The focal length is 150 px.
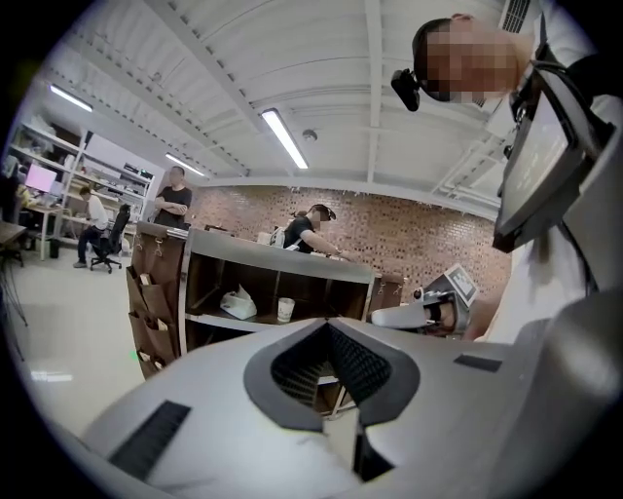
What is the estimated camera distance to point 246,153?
2579 millimetres

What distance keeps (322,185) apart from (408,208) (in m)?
1.68

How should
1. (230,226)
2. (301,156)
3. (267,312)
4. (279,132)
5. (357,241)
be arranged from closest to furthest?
1. (267,312)
2. (279,132)
3. (301,156)
4. (357,241)
5. (230,226)

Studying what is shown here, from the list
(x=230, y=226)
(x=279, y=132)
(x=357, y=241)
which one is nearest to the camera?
(x=279, y=132)

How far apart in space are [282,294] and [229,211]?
10.403 ft

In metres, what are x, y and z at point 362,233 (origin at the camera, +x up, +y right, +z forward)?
(0.254, 0.798, 2.547)

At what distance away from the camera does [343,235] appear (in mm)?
2616

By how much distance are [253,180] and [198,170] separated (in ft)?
5.33

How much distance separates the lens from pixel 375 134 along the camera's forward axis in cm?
147.5

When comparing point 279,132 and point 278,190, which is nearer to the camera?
point 279,132

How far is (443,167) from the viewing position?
1.71m

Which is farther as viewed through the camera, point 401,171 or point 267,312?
point 401,171

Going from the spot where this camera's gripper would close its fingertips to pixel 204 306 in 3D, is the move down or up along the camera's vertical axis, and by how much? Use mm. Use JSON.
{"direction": "down", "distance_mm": 190}

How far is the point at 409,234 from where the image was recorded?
235.4cm

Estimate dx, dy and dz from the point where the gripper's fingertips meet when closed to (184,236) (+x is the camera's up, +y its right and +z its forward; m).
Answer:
(0.091, -0.455, 0.282)

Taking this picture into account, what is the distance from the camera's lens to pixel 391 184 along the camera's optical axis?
247.2 centimetres

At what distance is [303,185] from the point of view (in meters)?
2.85

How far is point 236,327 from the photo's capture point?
0.47 m

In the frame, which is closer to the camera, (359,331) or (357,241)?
(359,331)

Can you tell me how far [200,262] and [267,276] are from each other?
1.410 ft

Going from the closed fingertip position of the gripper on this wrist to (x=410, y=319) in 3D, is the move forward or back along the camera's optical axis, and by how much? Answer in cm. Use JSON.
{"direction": "forward", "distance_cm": 5.7}

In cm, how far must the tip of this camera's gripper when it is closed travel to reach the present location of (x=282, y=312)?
54.0

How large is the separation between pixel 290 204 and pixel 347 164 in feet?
4.37

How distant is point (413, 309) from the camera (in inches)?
6.77

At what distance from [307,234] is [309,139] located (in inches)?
54.21

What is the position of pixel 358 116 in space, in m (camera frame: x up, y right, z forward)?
(1.623, 0.504, 1.421)

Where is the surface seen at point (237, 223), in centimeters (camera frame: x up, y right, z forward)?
(54.6, -183.5, 306.7)
